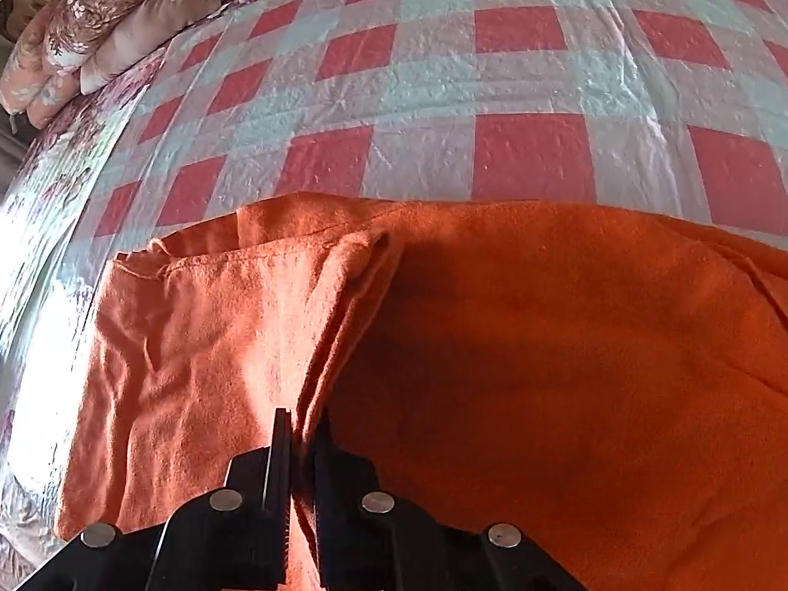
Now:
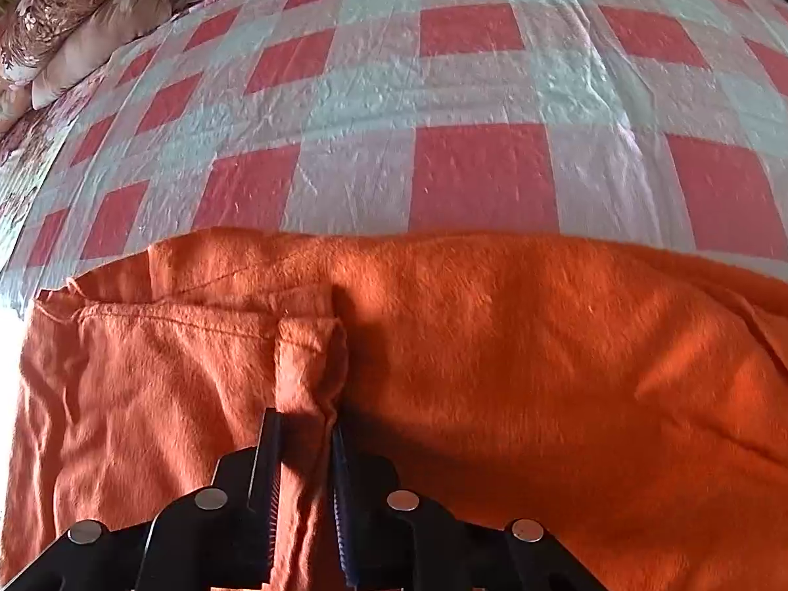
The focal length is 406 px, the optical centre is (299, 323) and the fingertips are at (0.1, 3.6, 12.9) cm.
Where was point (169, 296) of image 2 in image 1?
[261, 250]
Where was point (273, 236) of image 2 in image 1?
[357, 200]
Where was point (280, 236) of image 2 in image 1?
[364, 201]
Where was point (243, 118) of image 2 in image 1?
[317, 101]
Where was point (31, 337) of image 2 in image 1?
[110, 294]
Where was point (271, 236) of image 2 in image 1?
[356, 200]
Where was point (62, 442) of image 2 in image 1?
[141, 388]
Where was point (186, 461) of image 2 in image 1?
[271, 388]
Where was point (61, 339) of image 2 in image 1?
[143, 294]
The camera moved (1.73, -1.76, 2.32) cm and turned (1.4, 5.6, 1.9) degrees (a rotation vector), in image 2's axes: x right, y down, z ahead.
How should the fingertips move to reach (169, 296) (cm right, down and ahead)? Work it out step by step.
In image 1: (261, 250)
Lens distortion: too large to triangulate
Depth ~ 16.6 cm
Right of the camera ~ -5.5 cm
Down from the camera ~ -1.1 cm
From the fingertips = (right, down, depth) - fingertips = (-5.5, -1.1, 16.6) - (0.1, 3.6, 12.9) = (-5.6, -4.7, 3.7) cm
Is that point where the fingertips would close? no
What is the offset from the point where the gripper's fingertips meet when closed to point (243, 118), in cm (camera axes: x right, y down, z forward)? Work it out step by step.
In image 1: (317, 101)
Lens distortion: too large to triangulate
Depth ~ 22.2 cm
Right of the camera ~ -3.4 cm
Down from the camera ~ -12.4 cm
From the fingertips = (right, down, depth) - fingertips = (-3.4, -12.4, 22.2) - (0.1, 3.6, 12.9) = (-3.5, -16.0, 9.3) cm
Is that point where the fingertips would close? no
